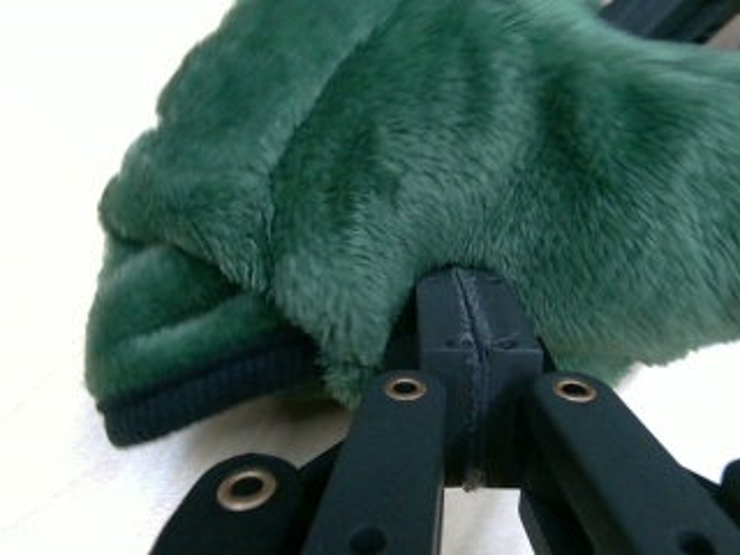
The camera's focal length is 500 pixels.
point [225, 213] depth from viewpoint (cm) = 10.8
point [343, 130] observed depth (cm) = 10.7
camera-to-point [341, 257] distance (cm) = 10.6
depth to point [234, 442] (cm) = 12.2
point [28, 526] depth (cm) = 11.7
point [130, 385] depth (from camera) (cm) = 10.7
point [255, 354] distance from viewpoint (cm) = 11.3
